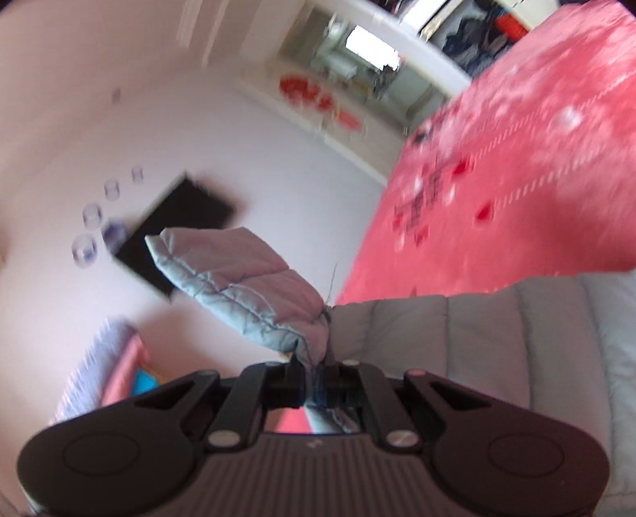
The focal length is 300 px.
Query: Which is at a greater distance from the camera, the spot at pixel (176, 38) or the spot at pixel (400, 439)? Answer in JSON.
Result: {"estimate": "spot at pixel (176, 38)"}
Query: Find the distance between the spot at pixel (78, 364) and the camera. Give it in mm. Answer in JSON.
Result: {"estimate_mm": 1037}
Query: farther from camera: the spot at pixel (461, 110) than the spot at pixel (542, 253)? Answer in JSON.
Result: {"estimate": true}
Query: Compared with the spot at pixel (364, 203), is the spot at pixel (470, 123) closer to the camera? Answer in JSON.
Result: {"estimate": true}
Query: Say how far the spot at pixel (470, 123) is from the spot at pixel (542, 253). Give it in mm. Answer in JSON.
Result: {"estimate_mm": 692}
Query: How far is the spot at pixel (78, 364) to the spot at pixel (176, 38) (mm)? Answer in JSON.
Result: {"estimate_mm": 2376}
